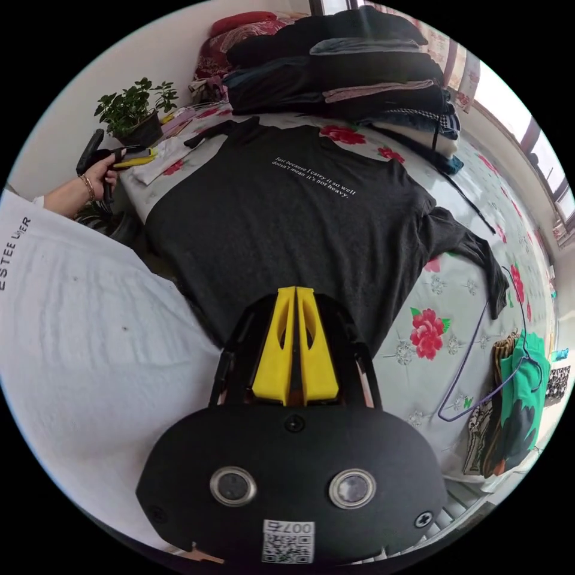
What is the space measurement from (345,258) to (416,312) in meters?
0.137

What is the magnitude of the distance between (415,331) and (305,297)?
0.672ft

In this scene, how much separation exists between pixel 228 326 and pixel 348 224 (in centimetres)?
23.6

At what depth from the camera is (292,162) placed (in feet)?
0.960

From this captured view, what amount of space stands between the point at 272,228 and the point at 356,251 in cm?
13.3

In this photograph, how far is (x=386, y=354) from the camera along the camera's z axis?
19.4 centimetres

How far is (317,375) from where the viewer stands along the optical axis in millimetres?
63

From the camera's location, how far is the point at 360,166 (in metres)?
0.282

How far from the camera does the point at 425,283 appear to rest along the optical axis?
0.705 ft

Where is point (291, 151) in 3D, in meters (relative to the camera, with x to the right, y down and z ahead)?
(0.007, -0.324, 0.303)

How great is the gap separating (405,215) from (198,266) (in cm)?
35.6

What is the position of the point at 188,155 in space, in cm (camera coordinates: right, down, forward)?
(-30.9, -42.4, 35.6)

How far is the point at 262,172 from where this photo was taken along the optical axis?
0.288m

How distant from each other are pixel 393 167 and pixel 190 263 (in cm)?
46.3

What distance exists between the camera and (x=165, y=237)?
0.856 feet

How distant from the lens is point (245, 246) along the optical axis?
0.798ft

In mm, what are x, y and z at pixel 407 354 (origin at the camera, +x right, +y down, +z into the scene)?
(168, 86, 192)

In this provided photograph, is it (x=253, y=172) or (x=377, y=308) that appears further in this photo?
(x=253, y=172)

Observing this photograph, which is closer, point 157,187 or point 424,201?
point 424,201

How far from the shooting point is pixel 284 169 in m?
0.287
